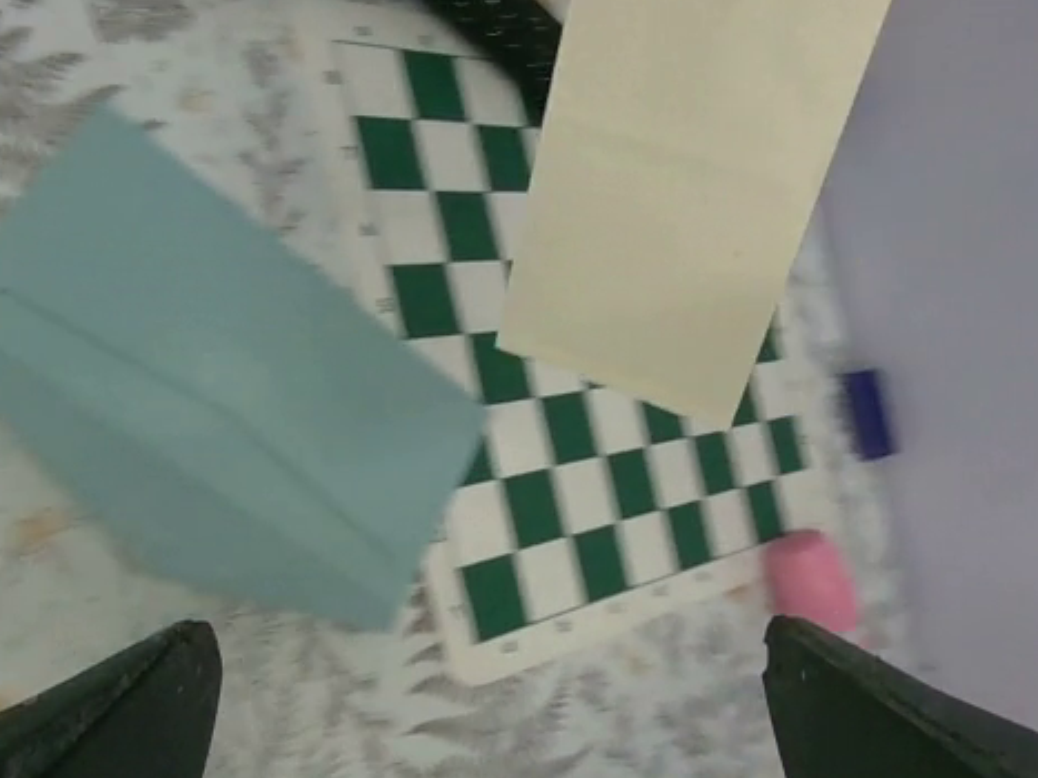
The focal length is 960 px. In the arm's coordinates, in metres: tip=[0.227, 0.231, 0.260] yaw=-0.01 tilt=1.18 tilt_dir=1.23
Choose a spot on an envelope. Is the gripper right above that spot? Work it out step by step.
Envelope: at (250, 430)
Going straight down, the gripper lands at: (61, 677)
Offset right in the image ≈ 0.067 m
Offset up in the image ≈ 0.104 m
Image right, in the arm's axes = (cos(yaw), sin(yaw)) = (cos(-0.01), sin(-0.01)) = (1.000, -0.010)
Image up, in the arm's axes = (-sin(yaw), cos(yaw)) = (0.010, 1.000)
Move = offset right × image right + offset up × image up = 0.067 × (1.000, -0.010) + 0.104 × (0.010, 1.000) = (0.068, 0.103) m
Goal = tip + move = (0.227, 0.231) + (0.068, 0.103) = (0.295, 0.334) m
Distance to move = √(0.068² + 0.103²) = 0.123 m
Lined up (within 0.02 m)? 0.123 ≥ 0.02, so no
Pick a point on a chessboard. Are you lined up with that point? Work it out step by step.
Chessboard: at (623, 501)
Going straight down, the gripper lands at: (61, 677)
Offset right in the image ≈ 0.284 m
Offset up in the image ≈ 0.100 m
Image right, in the arm's axes = (cos(yaw), sin(yaw)) = (cos(-0.01), sin(-0.01)) = (1.000, -0.010)
Image up, in the arm's axes = (-sin(yaw), cos(yaw)) = (0.010, 1.000)
Move = offset right × image right + offset up × image up = 0.284 × (1.000, -0.010) + 0.100 × (0.010, 1.000) = (0.285, 0.097) m
Goal = tip + move = (0.227, 0.231) + (0.285, 0.097) = (0.512, 0.328) m
Distance to move = √(0.285² + 0.097²) = 0.301 m
Lined up (within 0.02 m)? 0.301 ≥ 0.02, so no
